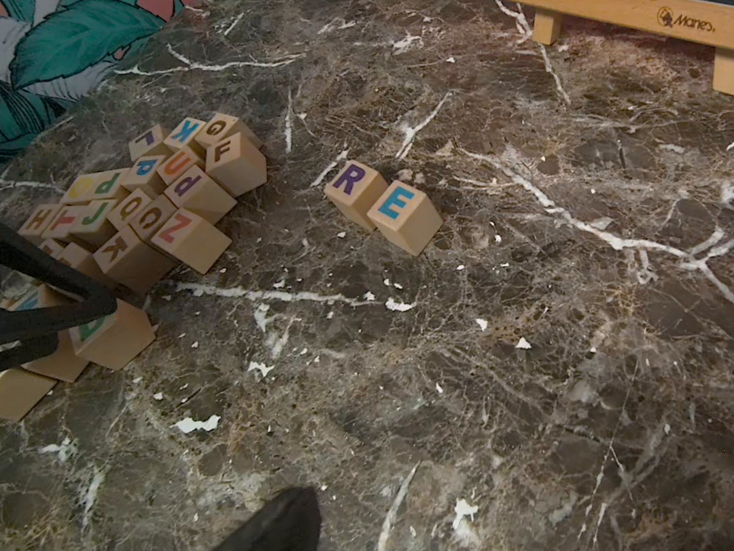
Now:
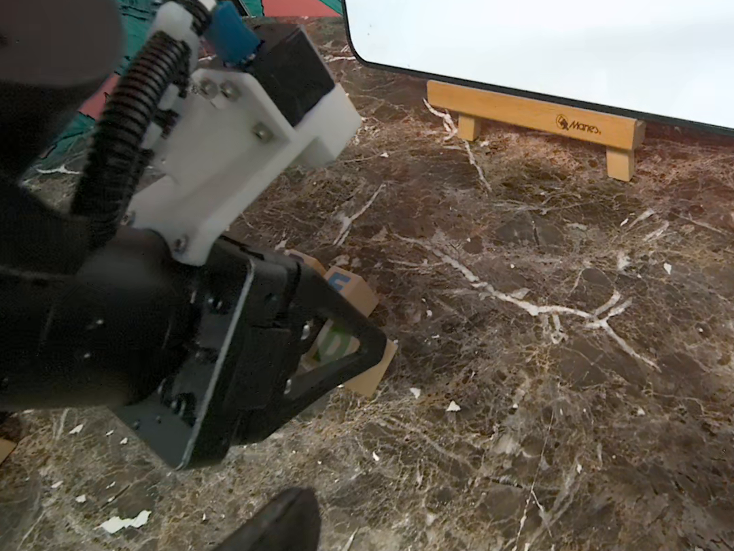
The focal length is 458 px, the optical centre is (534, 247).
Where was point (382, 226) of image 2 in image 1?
[448, 139]
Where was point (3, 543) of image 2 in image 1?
[94, 429]
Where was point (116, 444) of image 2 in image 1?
[188, 347]
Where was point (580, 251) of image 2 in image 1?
[675, 178]
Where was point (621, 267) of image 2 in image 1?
[726, 200]
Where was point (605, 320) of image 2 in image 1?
[703, 261]
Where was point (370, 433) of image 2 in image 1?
[433, 363]
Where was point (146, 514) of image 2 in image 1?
[216, 419]
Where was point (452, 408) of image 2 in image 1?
[522, 345]
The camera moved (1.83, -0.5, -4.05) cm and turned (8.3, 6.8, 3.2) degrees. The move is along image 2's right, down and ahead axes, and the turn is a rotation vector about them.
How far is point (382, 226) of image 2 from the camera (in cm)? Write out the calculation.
Same point in image 1: (448, 139)
Lens distortion: small, but non-square pixels can throw off triangulation
Depth ≈ 39.6 cm
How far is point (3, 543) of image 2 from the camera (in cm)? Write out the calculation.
Same point in image 1: (94, 429)
Lens distortion: small, but non-square pixels can throw off triangulation
Depth ≈ 27.9 cm
